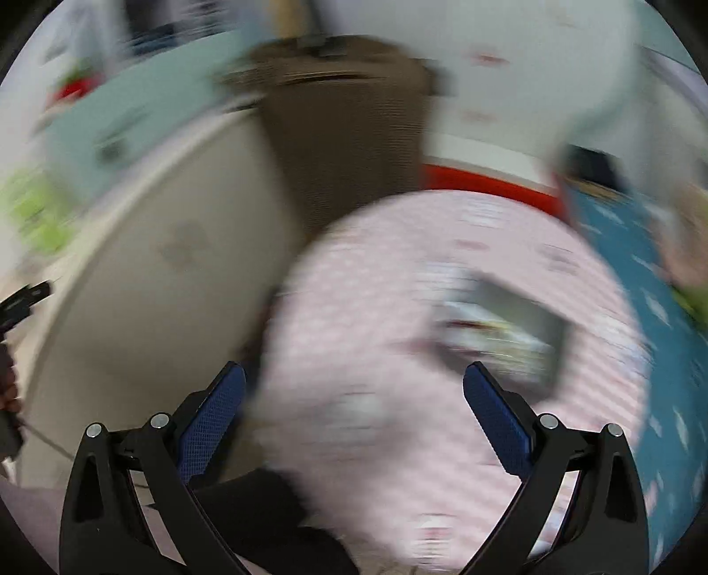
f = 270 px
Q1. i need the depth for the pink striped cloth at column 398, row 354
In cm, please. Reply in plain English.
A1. I'd estimate 30.6cm.

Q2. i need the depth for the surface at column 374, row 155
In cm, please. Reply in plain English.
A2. I'd estimate 72.0cm.

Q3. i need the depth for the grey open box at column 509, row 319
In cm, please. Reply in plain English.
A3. I'd estimate 29.6cm.

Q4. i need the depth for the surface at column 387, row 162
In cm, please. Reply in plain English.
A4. I'd estimate 72.2cm.

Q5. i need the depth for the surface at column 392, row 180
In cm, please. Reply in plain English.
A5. I'd estimate 76.8cm.

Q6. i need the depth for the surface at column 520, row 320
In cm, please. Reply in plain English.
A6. I'd estimate 28.6cm.

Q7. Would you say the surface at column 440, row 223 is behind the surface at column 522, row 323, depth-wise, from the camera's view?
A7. Yes.

